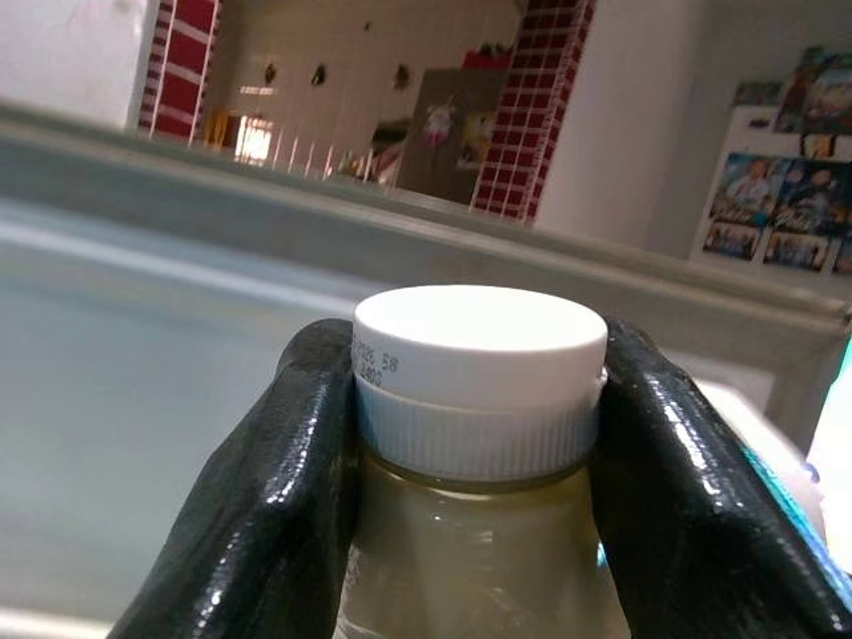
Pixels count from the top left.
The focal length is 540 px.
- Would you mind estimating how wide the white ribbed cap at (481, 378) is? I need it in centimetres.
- approx. 3.2 centimetres
